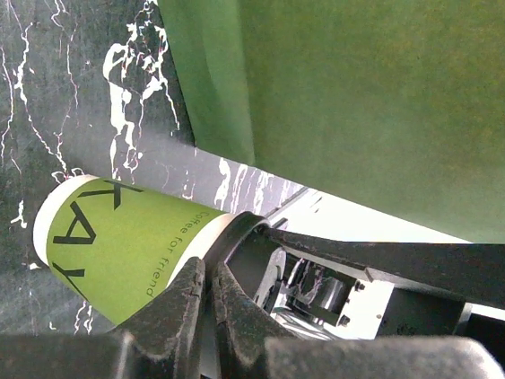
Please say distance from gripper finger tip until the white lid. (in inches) 4.1 in in a straight line.
